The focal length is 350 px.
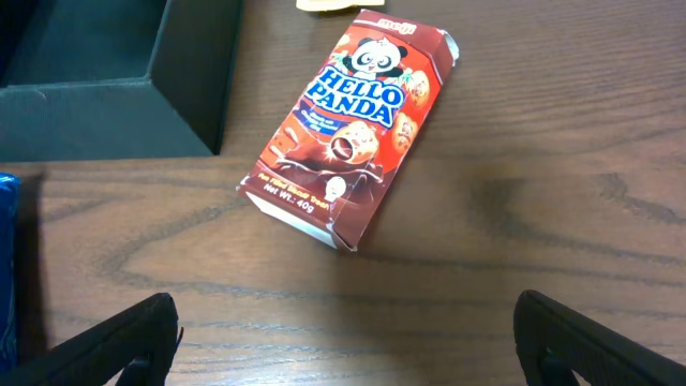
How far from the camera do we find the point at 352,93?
196mm

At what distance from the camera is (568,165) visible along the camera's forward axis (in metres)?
0.21

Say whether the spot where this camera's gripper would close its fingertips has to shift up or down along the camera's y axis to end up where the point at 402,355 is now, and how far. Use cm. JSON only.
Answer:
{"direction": "down", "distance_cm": 5.2}

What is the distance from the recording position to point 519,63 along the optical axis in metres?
0.25

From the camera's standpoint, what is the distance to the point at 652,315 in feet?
0.59

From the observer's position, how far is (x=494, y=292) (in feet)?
0.62

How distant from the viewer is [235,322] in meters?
0.20

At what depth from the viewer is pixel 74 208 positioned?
9.08 inches

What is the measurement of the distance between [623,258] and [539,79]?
127 millimetres

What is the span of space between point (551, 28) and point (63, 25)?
1.311 ft

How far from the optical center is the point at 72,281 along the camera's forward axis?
0.695 feet

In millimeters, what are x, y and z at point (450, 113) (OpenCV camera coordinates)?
(75, -53, 236)

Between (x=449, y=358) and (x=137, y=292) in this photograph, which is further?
(x=137, y=292)

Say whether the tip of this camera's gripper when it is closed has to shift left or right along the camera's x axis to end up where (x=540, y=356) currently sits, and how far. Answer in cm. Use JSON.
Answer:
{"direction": "right", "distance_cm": 4.7}

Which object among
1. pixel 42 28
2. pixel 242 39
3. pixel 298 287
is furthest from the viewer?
pixel 42 28

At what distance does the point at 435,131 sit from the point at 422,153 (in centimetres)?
1.9

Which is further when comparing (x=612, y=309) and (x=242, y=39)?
(x=242, y=39)

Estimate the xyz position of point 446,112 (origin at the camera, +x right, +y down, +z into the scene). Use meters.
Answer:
(0.073, -0.054, 0.237)

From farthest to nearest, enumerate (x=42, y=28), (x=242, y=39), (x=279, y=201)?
(x=42, y=28) > (x=242, y=39) > (x=279, y=201)

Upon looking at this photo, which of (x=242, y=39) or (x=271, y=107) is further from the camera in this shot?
(x=242, y=39)

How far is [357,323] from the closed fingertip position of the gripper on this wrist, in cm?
10.3

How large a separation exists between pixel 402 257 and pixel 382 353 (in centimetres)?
5.3

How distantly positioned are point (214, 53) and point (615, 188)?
0.892 feet

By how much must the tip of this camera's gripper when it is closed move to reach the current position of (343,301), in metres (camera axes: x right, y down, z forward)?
(0.002, 0.027, 0.101)

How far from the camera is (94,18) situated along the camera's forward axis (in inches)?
11.72

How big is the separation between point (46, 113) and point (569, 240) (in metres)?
0.30

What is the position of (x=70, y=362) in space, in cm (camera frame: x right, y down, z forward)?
(-4.9, 3.1, 6.2)
